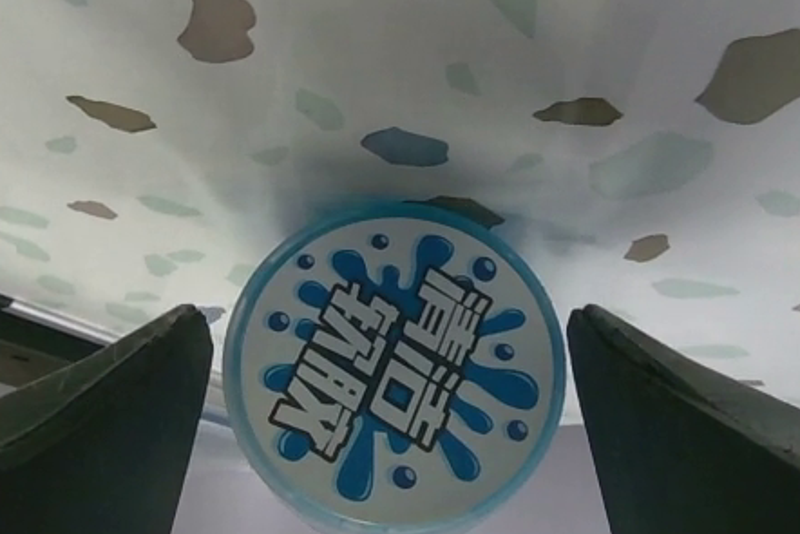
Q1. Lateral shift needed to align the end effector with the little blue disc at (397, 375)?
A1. Right 0.1 inches.

